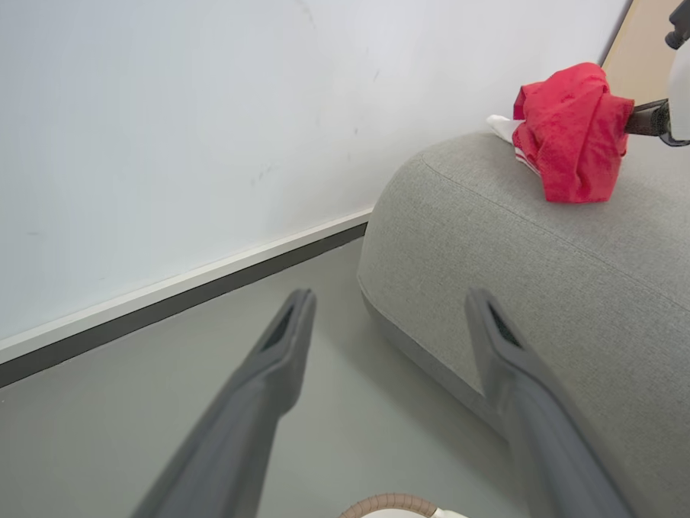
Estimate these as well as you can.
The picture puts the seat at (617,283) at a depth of 322 mm.
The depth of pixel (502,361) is 80 mm.
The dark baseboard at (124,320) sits 558 mm from the camera.
